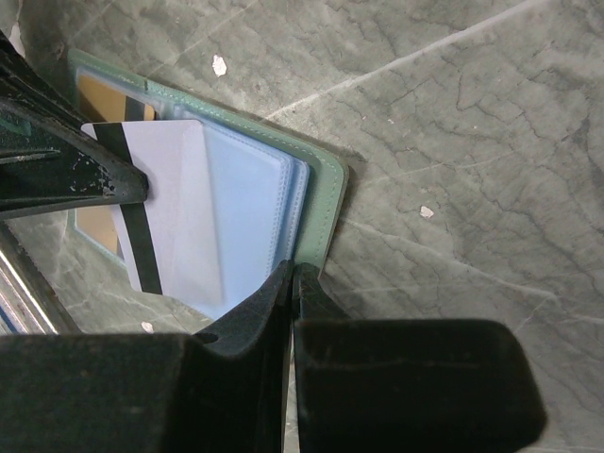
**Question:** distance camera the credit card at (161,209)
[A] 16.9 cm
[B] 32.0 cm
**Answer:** [A]

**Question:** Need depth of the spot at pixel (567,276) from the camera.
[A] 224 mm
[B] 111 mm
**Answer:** [B]

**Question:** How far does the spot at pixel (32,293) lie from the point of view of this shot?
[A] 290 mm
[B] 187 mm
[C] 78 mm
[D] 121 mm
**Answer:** [A]

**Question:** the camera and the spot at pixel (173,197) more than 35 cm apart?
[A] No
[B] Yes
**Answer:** [A]

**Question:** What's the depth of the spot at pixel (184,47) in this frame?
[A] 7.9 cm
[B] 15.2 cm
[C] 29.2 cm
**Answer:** [B]

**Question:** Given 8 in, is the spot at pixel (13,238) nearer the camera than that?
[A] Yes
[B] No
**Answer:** [B]

